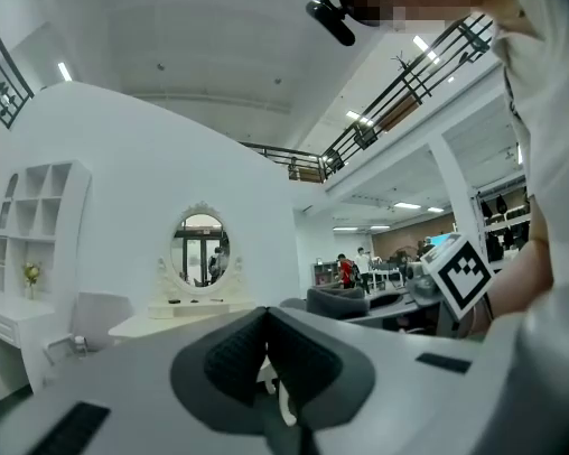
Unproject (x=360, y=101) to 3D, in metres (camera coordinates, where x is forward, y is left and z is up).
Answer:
(3.549, -2.000, 3.141)

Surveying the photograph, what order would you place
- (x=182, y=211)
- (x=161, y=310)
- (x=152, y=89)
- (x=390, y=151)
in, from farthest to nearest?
(x=152, y=89), (x=390, y=151), (x=182, y=211), (x=161, y=310)

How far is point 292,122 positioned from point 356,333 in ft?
18.306

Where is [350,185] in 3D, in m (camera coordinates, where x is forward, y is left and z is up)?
(3.213, -1.299, 0.815)

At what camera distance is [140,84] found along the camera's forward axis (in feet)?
8.033

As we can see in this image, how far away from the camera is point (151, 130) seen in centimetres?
116.7

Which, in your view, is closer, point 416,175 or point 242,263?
point 242,263

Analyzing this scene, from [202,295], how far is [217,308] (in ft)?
0.528

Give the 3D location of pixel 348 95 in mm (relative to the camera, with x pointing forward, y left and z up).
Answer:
(3448, -1677, 3203)

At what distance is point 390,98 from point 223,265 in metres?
3.673

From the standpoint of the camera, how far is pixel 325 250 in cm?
458.7

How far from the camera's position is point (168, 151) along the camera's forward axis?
47.21 inches

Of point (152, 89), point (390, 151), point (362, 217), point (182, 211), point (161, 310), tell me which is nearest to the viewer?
point (161, 310)

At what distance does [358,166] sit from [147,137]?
3132 mm

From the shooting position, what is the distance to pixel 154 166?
1.124 metres

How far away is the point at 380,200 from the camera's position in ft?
14.022

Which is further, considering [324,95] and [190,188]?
[324,95]

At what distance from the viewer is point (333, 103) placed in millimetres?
3721

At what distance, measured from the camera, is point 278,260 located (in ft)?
4.584

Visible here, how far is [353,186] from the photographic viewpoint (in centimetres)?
315.3

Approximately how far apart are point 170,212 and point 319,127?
479.9 cm

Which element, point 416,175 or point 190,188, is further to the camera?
point 416,175

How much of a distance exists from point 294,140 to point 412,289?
231.54 inches
